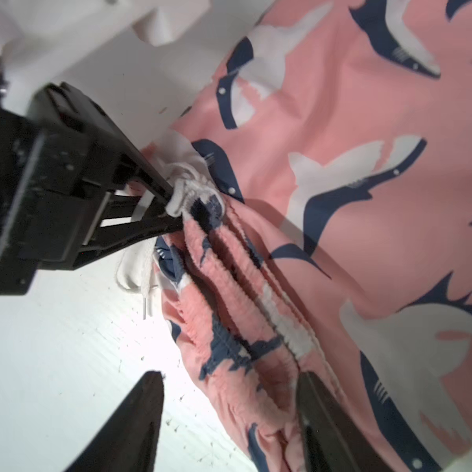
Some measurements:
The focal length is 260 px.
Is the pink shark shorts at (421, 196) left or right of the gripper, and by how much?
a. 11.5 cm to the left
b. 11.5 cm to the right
b.
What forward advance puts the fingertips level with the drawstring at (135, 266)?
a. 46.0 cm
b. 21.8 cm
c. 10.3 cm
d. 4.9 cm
c.
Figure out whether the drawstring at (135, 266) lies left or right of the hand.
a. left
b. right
a.
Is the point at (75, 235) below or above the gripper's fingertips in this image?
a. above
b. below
a.
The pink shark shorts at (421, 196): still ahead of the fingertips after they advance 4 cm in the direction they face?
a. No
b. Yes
b.
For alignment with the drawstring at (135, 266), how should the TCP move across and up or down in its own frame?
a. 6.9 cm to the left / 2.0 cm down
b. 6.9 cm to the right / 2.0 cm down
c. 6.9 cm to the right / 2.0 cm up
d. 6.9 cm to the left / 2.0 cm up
a.
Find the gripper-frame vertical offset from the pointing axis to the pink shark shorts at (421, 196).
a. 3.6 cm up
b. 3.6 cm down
a.
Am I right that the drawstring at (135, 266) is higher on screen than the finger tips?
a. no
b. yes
b.
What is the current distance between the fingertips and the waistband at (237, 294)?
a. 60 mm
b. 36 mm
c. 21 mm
a.
